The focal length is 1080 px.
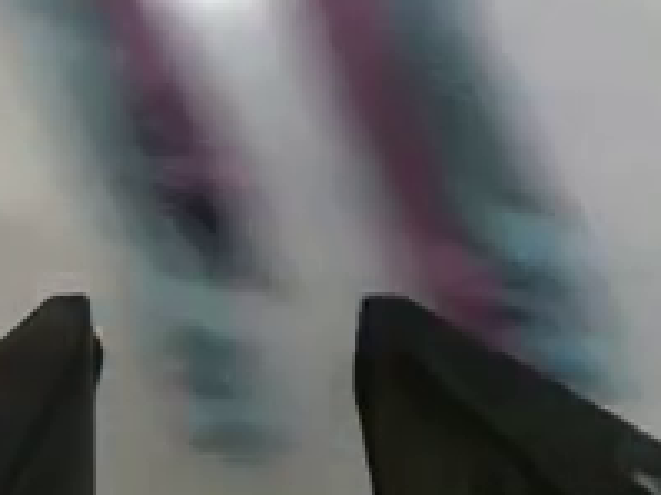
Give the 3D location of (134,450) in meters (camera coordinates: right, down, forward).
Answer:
(-0.024, 0.024, 0.130)

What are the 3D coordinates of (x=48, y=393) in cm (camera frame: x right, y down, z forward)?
(-2.2, 1.1, 8.0)

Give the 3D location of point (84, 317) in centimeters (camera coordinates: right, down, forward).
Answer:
(-2.3, 0.7, 10.0)

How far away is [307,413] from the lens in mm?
130

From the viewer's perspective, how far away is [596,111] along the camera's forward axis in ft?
0.431

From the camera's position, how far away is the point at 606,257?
0.429 ft

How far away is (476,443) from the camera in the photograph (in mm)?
81

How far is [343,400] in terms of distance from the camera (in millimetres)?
131

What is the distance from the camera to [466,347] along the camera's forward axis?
0.316 ft

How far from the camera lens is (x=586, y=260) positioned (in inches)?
5.15

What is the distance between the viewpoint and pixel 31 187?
0.131m

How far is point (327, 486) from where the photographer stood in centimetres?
13.0
